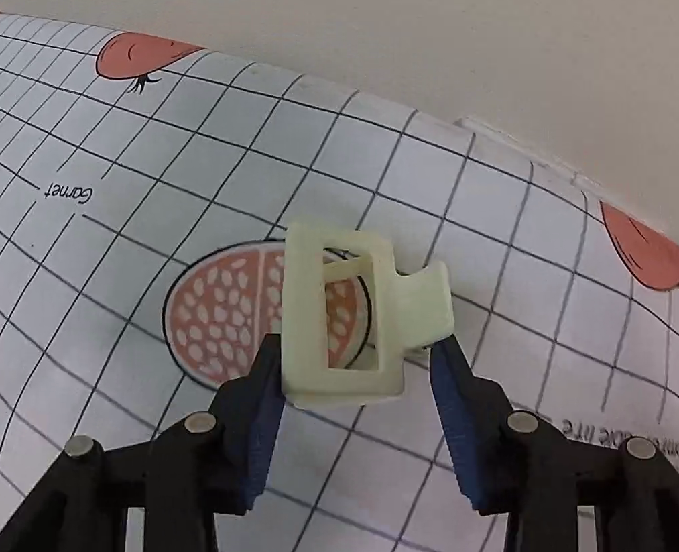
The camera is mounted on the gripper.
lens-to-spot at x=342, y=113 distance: 6.6 in.
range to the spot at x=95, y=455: 2.7 in.
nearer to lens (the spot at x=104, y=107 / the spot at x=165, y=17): The spot at x=104, y=107.
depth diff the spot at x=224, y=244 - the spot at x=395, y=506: 1.2 in.
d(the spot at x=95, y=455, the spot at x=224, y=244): 3.5 in.
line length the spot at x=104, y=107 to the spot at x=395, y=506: 8.2 in.
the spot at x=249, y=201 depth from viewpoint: 5.9 in.
